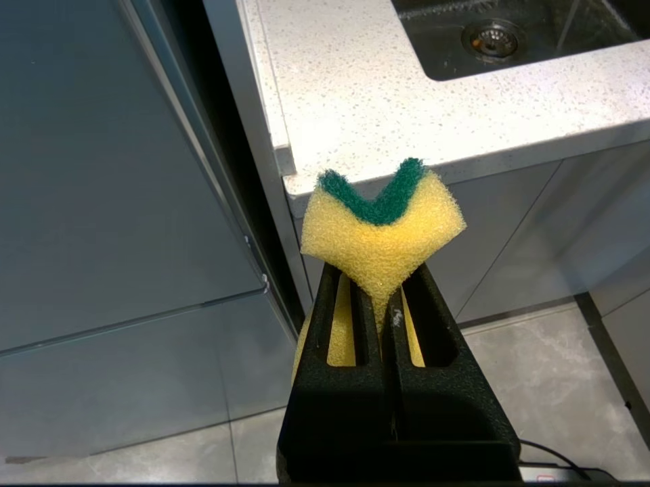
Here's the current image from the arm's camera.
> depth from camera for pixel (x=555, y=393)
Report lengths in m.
1.126 m
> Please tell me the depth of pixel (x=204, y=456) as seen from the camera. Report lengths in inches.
43.1 in
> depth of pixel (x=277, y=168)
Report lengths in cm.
39.8 cm
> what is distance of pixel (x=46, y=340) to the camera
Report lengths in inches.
20.0 in
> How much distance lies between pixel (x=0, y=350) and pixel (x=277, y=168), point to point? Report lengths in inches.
15.6 in
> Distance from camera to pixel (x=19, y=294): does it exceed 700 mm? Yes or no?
no
